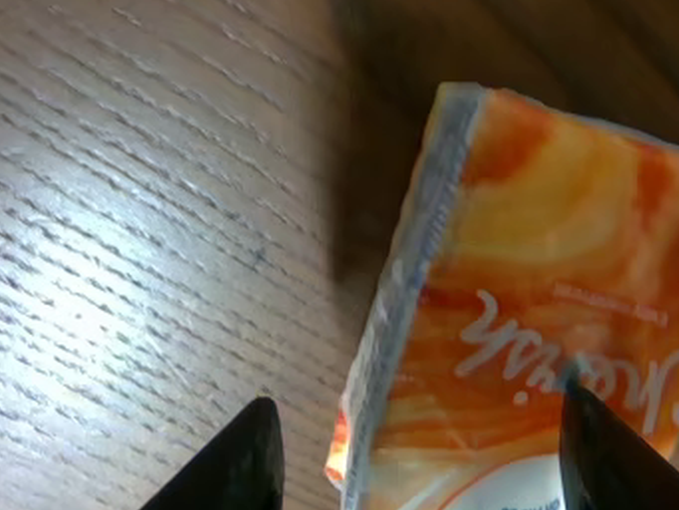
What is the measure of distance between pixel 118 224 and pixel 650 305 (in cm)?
8.8

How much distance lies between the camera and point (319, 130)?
0.358 ft

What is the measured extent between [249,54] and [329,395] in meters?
0.07

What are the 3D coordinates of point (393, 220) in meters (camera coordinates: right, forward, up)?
(0.010, 0.115, 0.006)

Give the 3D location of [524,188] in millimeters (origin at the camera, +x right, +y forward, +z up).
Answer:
(26, 87, 9)

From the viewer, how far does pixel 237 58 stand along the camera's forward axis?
104mm

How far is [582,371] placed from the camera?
94 millimetres

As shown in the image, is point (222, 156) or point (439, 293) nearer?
point (439, 293)

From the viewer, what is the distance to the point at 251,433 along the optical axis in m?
0.08

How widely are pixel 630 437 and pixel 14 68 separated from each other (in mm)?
103

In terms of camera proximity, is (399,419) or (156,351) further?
(156,351)

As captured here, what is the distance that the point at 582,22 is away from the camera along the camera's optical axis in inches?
4.05

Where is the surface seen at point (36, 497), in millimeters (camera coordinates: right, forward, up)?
(-59, 136, -47)

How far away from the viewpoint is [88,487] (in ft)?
0.44

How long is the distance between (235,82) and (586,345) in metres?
0.07

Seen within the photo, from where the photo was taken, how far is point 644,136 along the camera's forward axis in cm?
10.9

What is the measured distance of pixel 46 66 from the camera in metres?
0.10

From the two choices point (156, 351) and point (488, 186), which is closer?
point (488, 186)

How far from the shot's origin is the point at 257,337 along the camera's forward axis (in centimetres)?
12.4

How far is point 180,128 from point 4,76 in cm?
2.7
